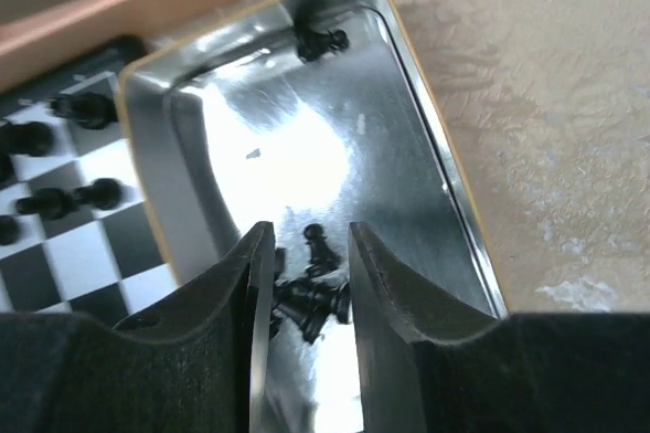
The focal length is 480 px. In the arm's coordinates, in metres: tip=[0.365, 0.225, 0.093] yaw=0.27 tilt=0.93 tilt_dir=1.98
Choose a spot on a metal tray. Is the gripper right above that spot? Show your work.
Metal tray: pixel (278, 140)
Spot straight below the gripper: (343, 218)
Offset right in the picture ≈ -0.031 m
Offset up in the picture ≈ 0.037 m
Picture right, in the arm's axes = (cos(yaw), sin(yaw)) = (cos(0.27), sin(0.27)) = (0.964, 0.267)
Picture up, in the arm's axes = (-sin(yaw), cos(yaw)) = (-0.267, 0.964)
Move = offset right × picture right + offset up × picture up = -0.031 × (0.964, 0.267) + 0.037 × (-0.267, 0.964) = (-0.040, 0.027) m
Target = tip + move = (0.365, 0.225) + (-0.040, 0.027) = (0.325, 0.252) m
Length of the move = √((-0.040)² + 0.027²) = 0.048 m
Lined up (within 0.02 m)? 0.048 ≥ 0.02, so no
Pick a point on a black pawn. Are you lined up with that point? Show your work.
Black pawn: pixel (87, 108)
Spot straight below the gripper: (343, 218)
Offset right in the picture ≈ -0.117 m
Offset up in the picture ≈ 0.051 m
Picture right, in the arm's axes = (cos(yaw), sin(yaw)) = (cos(0.27), sin(0.27)) = (0.964, 0.267)
Picture up, in the arm's axes = (-sin(yaw), cos(yaw)) = (-0.267, 0.964)
Move = offset right × picture right + offset up × picture up = -0.117 × (0.964, 0.267) + 0.051 × (-0.267, 0.964) = (-0.126, 0.018) m
Target = tip + move = (0.365, 0.225) + (-0.126, 0.018) = (0.239, 0.243) m
Length of the move = √((-0.126)² + 0.018²) = 0.127 m
Lined up (within 0.02 m)? 0.127 ≥ 0.02, so no
